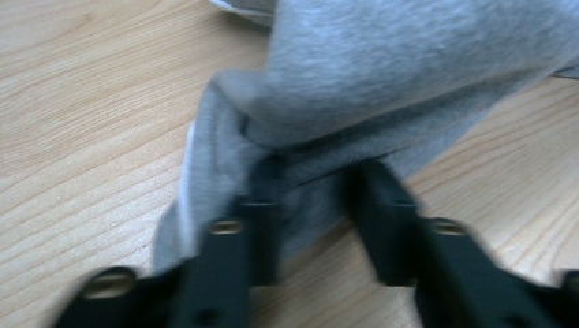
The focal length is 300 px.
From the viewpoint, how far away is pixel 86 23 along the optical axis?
170mm

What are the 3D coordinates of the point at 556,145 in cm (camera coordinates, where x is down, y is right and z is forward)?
(-0.8, 11.2, 12.3)

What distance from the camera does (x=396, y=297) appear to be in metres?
0.097

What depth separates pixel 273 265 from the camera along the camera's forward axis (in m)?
0.074

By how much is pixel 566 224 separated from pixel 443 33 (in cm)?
8.6

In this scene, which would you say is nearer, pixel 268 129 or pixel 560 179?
pixel 268 129

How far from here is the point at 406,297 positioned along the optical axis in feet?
0.316

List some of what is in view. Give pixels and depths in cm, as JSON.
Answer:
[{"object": "cloth", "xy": [383, 70], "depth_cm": 7.1}]

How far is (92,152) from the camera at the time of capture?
5.06 inches

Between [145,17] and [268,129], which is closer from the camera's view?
[268,129]

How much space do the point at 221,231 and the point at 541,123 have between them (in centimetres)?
14.3

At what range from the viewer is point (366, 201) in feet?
0.268

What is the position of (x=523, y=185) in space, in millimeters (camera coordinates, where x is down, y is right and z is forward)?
(8, 92, 114)

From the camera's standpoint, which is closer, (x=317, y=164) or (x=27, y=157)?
(x=317, y=164)

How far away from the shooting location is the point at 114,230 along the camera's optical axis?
0.112 m

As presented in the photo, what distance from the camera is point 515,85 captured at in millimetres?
100

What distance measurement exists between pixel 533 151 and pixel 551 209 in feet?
0.085

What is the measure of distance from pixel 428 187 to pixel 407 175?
0.017 metres
